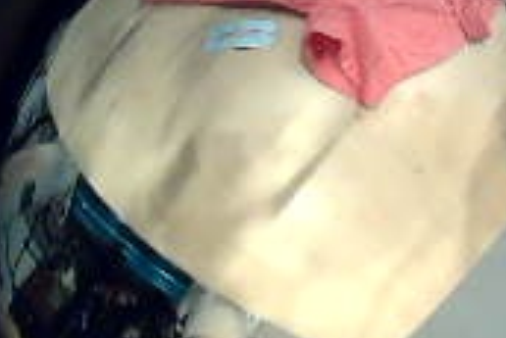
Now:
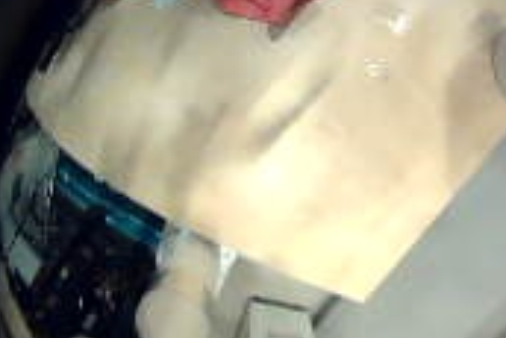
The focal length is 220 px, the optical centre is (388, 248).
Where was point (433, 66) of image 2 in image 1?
[460, 160]
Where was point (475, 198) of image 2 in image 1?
[480, 263]
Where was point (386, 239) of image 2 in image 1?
[404, 313]
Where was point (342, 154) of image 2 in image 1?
[374, 240]
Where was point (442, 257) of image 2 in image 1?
[447, 319]
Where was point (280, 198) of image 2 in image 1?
[314, 276]
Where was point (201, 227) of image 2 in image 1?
[233, 294]
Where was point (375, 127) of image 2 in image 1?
[405, 217]
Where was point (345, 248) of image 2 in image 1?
[366, 321]
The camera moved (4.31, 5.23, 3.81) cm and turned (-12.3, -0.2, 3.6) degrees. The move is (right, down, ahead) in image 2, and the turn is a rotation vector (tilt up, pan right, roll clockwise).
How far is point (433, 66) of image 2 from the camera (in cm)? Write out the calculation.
Match in image 1: (460, 160)
Lens distortion: too large to triangulate
Depth by eye ≈ 28.3 cm
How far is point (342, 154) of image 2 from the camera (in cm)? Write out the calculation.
Match in image 1: (374, 240)
Lens distortion: too large to triangulate
Depth by eye ≈ 30.9 cm
